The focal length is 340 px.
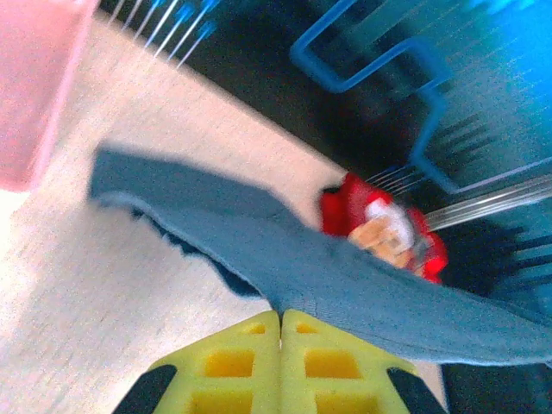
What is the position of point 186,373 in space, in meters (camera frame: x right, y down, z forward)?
(-0.016, 0.030, 0.061)

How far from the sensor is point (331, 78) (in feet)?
1.866

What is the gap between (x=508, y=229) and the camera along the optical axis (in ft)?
2.701

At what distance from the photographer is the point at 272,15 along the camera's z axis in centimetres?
47.6

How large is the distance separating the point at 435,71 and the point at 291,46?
0.244m

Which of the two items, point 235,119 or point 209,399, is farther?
point 235,119

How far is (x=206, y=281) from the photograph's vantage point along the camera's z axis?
1.473ft

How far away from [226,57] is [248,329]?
53.5 cm

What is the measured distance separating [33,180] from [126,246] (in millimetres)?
137

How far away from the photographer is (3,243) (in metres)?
0.314

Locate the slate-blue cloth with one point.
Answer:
[362, 267]

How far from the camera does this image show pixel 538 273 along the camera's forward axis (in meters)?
0.746

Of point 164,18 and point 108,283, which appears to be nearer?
point 108,283

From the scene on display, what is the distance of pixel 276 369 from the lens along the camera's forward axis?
0.063m

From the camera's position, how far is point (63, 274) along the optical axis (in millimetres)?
339

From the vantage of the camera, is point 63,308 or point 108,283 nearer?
point 63,308

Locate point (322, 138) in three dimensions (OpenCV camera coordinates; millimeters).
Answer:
(96, -141, 697)

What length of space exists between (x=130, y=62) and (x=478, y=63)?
540 millimetres
